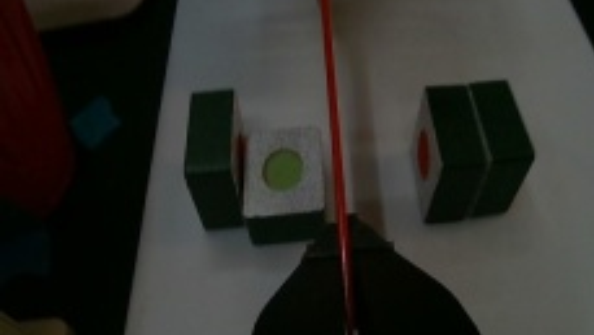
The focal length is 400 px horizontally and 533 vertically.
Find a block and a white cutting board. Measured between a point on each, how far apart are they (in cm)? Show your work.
Block: pixel (284, 185), depth ≈ 19.2 cm
White cutting board: pixel (564, 289), depth ≈ 19.6 cm
Gap across the image ≈ 14.3 cm
Depth gap = 19.6 − 19.2 = 0.4 cm
Total distance = √(gap across the image² + depth gap²) = √(14.3² + 0.4²) = 14.3 cm
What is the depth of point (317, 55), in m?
0.270
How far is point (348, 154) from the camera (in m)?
0.232
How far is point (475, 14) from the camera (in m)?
0.288
